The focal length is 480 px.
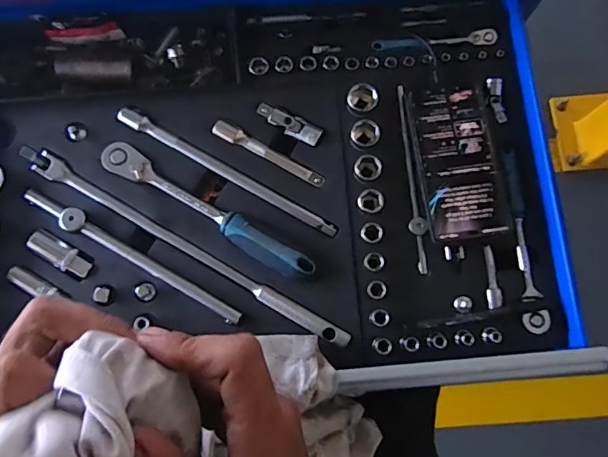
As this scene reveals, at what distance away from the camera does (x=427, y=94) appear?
499 mm

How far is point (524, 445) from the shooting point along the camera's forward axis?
1964mm

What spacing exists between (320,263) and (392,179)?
4.31 inches

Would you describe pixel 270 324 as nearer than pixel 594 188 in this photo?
Yes

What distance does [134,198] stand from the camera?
1.574 feet

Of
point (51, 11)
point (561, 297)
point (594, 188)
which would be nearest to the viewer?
point (561, 297)

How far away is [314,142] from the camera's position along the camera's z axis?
49.5 centimetres

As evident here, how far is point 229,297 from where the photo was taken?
0.466 m

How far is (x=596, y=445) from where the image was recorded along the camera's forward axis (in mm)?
1825

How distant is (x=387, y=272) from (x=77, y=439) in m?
0.324

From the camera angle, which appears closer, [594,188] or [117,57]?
[117,57]

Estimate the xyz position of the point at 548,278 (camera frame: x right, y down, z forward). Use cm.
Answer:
(22.9, 4.7, 45.5)

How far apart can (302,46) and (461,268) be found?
11.17 inches

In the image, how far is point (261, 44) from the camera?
1.692ft

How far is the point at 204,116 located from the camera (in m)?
0.508

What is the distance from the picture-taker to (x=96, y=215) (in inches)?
18.72

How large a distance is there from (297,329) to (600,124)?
1.246 metres

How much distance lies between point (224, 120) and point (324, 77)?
4.47 inches

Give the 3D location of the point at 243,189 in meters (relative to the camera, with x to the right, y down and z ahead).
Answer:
(-0.061, -0.040, 0.492)

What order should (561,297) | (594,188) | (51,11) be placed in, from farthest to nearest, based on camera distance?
(594,188), (51,11), (561,297)

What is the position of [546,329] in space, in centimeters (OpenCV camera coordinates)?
(22.1, 9.2, 44.2)

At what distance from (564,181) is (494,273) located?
4.602 feet

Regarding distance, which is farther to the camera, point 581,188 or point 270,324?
point 581,188
